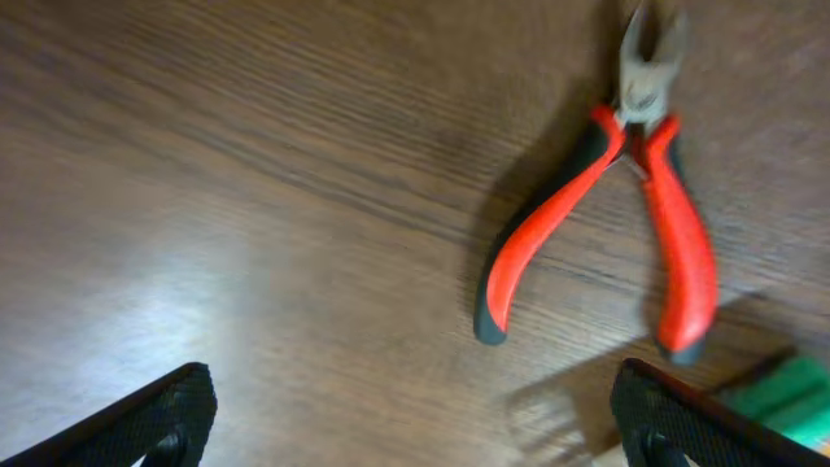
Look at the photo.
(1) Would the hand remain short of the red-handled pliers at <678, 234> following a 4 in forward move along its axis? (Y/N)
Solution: N
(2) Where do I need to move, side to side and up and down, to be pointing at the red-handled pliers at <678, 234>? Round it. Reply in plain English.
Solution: Slide 3 in right and 1 in up.
